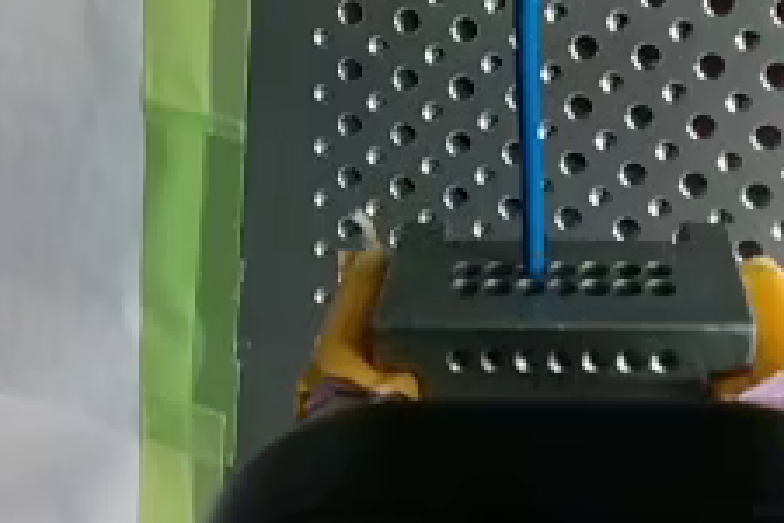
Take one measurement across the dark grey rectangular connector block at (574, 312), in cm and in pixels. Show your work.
Physical size ≈ 4.0 cm
Edges: (378, 312), (747, 312)
Size in pixels = 747 - 378 = 369 px
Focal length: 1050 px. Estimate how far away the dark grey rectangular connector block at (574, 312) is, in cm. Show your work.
Distance from the camera = focal length * physical size / size in pixels = 1050 * 4.0 / 369 = 11.4 cm
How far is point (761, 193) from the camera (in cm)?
33.6
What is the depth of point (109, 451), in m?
0.449
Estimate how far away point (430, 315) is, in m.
0.114
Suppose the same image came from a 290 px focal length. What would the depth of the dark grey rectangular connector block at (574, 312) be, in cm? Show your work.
Distance from the camera = focal length * physical size / size in pixels = 290 * 4.0 / 369 = 3.1 cm
